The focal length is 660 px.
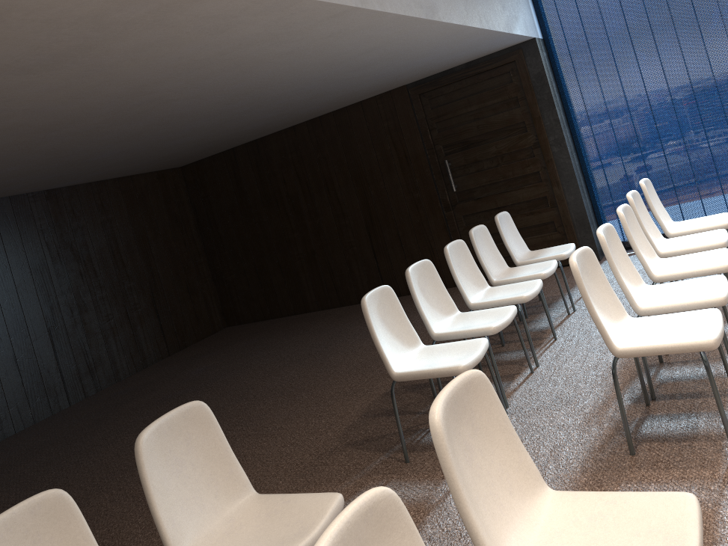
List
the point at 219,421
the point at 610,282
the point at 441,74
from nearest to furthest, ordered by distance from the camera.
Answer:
the point at 219,421 → the point at 610,282 → the point at 441,74

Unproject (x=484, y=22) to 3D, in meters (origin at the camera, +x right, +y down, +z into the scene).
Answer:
(1.02, -2.10, 5.31)

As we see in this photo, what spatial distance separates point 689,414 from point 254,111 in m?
4.52

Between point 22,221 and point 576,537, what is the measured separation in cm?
725

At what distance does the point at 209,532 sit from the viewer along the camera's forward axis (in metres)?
2.48

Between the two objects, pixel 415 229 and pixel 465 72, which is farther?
pixel 415 229

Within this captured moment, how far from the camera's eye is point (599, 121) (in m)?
6.77

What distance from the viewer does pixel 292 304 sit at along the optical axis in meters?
9.16

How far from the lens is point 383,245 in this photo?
8192mm

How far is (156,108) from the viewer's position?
15.6 feet

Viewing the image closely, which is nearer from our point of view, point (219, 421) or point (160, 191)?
point (219, 421)

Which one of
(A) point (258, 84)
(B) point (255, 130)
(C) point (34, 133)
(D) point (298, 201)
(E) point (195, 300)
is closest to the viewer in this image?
(C) point (34, 133)

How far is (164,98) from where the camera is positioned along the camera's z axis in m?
4.47

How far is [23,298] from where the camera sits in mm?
7359

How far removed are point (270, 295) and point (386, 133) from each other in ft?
9.72

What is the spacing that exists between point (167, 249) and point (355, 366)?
173 inches

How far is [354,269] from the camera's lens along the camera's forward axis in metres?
8.51

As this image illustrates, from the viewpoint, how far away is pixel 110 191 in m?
8.47

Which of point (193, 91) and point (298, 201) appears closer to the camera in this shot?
point (193, 91)

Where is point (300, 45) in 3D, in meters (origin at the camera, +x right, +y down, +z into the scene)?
(-0.41, -1.45, 4.04)

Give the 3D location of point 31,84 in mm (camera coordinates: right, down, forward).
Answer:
(-1692, -953, 3231)

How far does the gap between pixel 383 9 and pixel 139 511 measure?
10.9 feet

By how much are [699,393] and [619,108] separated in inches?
160
